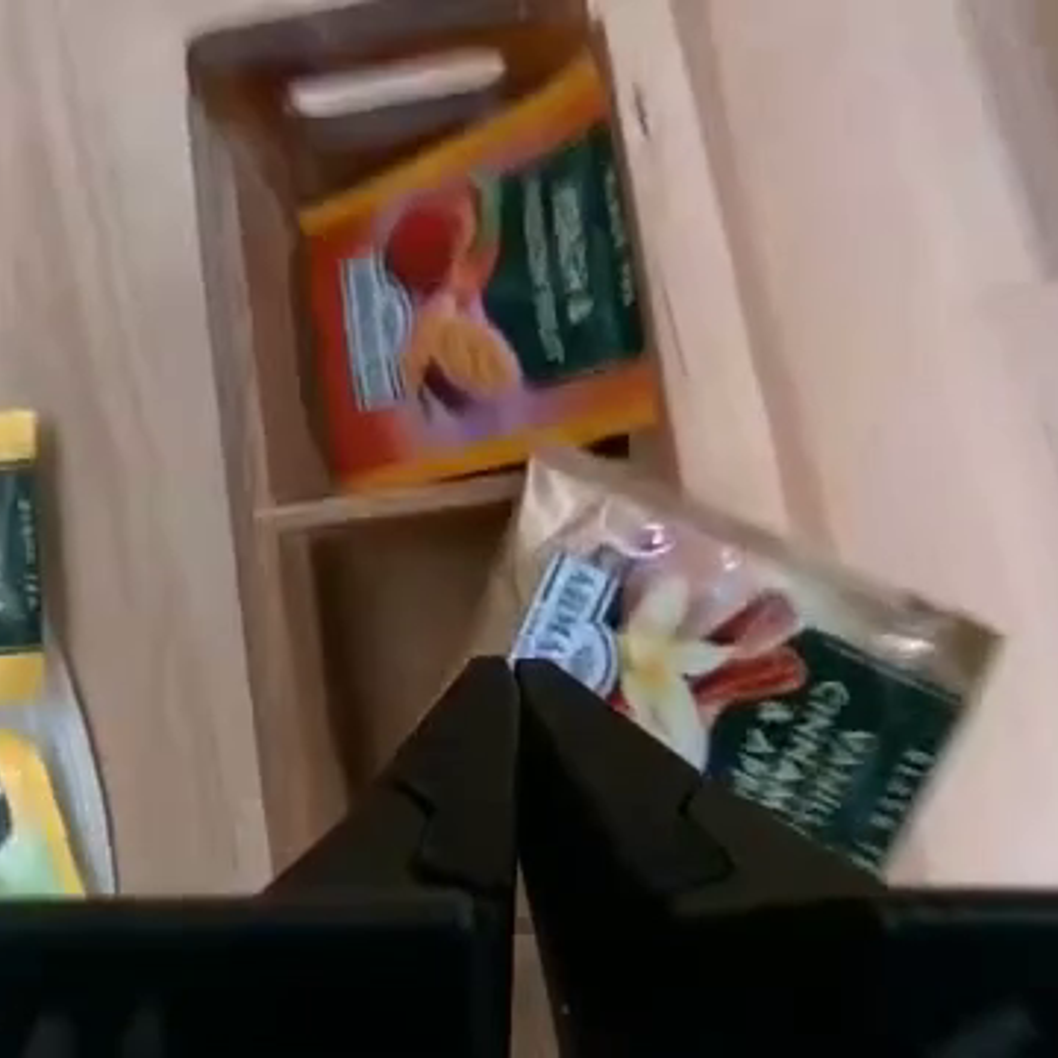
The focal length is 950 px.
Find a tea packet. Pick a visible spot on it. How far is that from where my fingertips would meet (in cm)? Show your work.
Where the fingertips would meet: at (526, 695), depth ~ 10.9 cm
Tea packet: at (792, 671), depth ~ 14.4 cm
Forward = object depth - fingertip depth = 14.4 - 10.9 = 3.5 cm
Right of the fingertips ~ 4.4 cm
Down from the fingertips ~ 0.2 cm
Straight-line distance = sqrt(forward**2 + right**2 + down**2) = sqrt(3.5**2 + 4.4**2 + 0.2**2) = 5.6 cm
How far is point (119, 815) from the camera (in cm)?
21.4
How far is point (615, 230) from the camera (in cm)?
16.3
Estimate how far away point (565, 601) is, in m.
0.15
